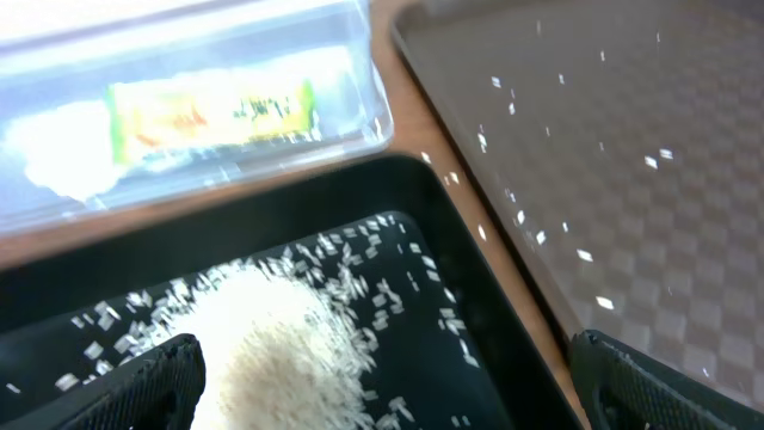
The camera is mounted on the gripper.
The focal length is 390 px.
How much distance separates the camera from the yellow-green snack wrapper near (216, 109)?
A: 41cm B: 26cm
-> B
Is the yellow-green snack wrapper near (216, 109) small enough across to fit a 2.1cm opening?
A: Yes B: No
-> B
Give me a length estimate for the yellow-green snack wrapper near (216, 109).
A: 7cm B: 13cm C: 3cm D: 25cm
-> B
